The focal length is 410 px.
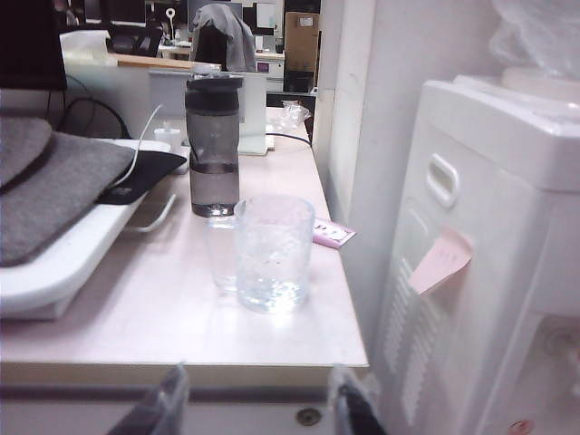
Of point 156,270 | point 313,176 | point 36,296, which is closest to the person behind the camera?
point 36,296

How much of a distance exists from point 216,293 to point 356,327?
0.15m

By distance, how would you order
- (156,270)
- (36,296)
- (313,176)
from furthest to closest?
(313,176) → (156,270) → (36,296)

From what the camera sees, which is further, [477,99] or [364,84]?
[364,84]

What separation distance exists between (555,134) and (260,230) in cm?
22.8

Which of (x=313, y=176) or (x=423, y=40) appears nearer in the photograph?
(x=423, y=40)

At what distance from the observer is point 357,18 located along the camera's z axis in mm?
622

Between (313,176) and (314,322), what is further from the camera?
(313,176)

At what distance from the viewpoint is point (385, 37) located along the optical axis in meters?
0.53

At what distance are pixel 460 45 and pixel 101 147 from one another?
0.49 metres

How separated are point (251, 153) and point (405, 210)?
0.40 m

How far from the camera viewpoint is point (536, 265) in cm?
31.5

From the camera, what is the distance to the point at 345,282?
456 mm

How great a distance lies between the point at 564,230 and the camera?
303 mm

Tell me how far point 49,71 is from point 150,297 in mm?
418

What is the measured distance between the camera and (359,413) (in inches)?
3.37

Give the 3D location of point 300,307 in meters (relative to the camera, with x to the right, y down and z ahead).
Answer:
(0.003, 0.089, 0.411)

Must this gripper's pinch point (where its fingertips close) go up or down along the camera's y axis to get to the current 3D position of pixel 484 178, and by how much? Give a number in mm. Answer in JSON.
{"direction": "up", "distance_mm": 73}

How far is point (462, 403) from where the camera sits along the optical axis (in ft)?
1.29

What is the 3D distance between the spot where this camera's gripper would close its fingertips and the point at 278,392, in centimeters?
28.9

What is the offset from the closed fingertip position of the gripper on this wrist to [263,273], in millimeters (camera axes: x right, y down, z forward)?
(-21, 11, 270)

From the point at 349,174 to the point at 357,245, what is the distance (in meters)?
0.11

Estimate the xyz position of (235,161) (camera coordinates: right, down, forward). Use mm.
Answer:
(-88, -80, 576)

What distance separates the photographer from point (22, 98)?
2.471 feet

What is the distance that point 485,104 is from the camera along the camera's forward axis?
358mm

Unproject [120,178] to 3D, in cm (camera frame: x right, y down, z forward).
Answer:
(-22.6, -5.2, 52.8)

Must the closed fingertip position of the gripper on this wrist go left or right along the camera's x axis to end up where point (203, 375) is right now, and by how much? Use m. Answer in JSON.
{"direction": "left", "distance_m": 0.069}
